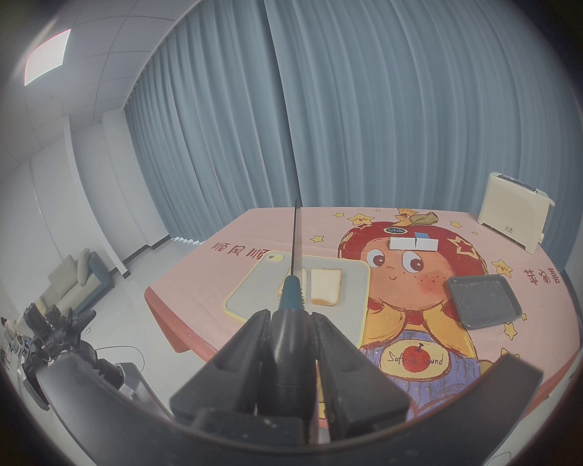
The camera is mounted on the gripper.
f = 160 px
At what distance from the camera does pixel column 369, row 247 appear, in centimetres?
It's about 35.8 cm away.
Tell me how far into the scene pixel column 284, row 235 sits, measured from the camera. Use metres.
The depth is 0.486 m.
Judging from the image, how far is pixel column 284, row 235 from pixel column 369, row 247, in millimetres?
246 mm or so.
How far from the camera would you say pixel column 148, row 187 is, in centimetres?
Estimated at 219.2 cm.
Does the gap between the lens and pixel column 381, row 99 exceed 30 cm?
Yes.
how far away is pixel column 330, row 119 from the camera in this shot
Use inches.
I'd estimate 32.3 in.
